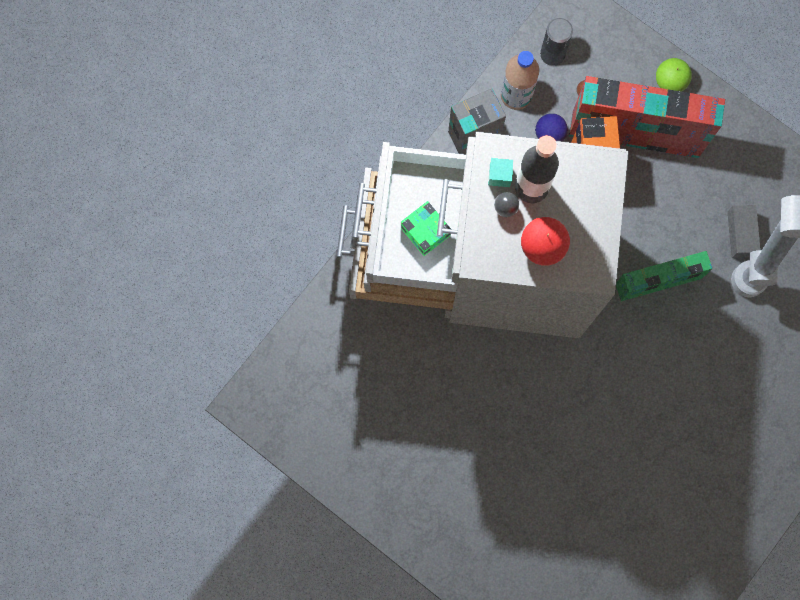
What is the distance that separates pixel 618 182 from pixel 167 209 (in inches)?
67.66

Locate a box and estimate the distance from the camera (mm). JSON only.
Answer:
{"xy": [424, 228], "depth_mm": 2383}

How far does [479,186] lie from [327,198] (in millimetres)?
1432

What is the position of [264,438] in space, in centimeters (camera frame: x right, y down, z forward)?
(-27.0, 27.6, 261.8)

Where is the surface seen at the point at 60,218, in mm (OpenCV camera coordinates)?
(-941, -226, 3648)

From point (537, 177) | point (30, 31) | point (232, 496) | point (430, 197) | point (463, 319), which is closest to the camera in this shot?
point (537, 177)

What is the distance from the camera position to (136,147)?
368.8 centimetres

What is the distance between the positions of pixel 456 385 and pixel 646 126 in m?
0.638

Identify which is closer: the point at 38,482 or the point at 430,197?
the point at 430,197

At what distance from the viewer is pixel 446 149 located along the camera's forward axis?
107.71 inches

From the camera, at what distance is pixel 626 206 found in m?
2.712

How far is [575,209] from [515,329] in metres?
0.446

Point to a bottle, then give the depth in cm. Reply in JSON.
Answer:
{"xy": [519, 81], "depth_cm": 260.5}

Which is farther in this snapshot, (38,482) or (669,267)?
(38,482)

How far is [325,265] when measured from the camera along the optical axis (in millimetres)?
2687

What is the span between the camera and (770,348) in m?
2.655

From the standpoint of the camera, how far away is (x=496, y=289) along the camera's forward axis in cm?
229.9

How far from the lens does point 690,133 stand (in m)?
2.600

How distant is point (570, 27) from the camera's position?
2646 millimetres
